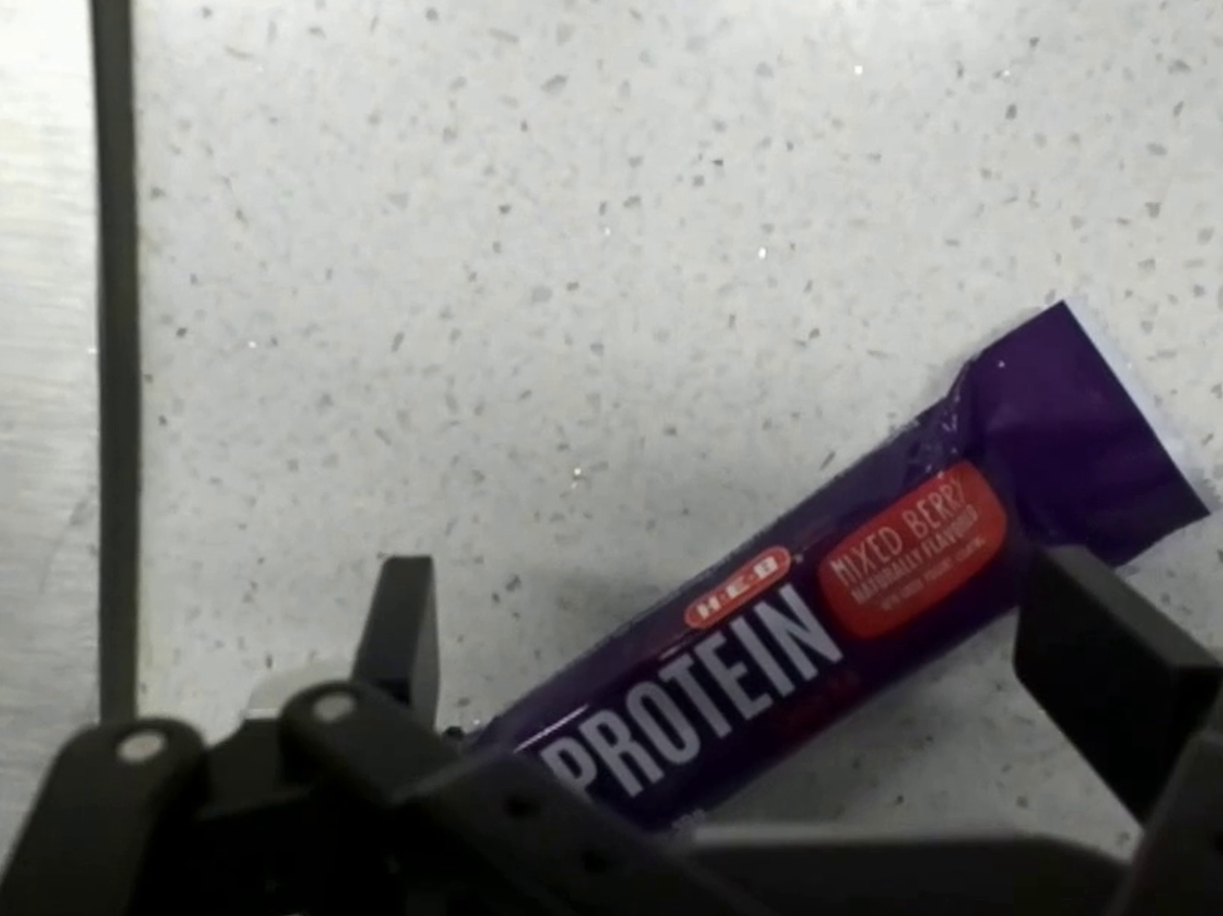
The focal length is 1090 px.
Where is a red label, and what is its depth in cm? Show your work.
Position in the image: (912, 553)
Edges: (833, 612), (996, 495)
Size in the image = √((996 - 833)² + (612 - 495)²) = 201 px
True size ≈ 3.5 cm
Distance = focal length · true size / size in the image = 1090 · 3.5 / 201 = 19.0 cm
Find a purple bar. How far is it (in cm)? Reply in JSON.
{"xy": [1031, 464], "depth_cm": 18.9}
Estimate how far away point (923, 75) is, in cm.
19.1
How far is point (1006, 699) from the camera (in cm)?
21.4
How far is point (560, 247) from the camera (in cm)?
19.9
